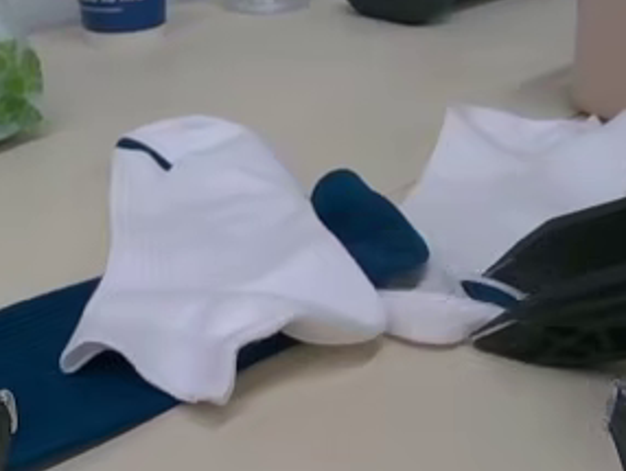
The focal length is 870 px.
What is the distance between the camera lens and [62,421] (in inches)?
9.09

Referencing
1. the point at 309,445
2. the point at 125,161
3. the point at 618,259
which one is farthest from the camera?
the point at 125,161

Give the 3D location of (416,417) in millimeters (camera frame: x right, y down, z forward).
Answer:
(29, 51, 241)

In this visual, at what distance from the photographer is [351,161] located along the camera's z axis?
0.419 metres

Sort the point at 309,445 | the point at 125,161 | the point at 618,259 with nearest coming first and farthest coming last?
the point at 309,445, the point at 618,259, the point at 125,161

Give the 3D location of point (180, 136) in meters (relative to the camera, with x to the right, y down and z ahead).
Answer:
(-0.063, -0.046, 0.417)

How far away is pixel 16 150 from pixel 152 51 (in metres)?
0.199

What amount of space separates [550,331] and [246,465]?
9.8cm

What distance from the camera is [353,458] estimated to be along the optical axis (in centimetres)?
22.5

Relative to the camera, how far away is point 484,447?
229 millimetres

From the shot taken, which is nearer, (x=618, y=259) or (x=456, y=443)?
(x=456, y=443)

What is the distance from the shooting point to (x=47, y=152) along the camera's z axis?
0.436 m

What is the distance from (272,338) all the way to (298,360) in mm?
11

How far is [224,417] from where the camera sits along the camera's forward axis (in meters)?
0.241

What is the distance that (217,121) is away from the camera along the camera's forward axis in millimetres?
422

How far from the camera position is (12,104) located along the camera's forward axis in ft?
1.422

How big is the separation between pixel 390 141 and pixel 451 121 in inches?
1.23

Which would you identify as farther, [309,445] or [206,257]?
[206,257]

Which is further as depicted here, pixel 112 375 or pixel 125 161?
pixel 125 161

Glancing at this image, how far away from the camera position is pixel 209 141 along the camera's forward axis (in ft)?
1.369

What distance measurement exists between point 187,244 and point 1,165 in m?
0.152

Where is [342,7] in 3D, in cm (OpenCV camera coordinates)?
(2.2, -18.0, 72.5)

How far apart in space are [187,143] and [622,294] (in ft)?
0.753
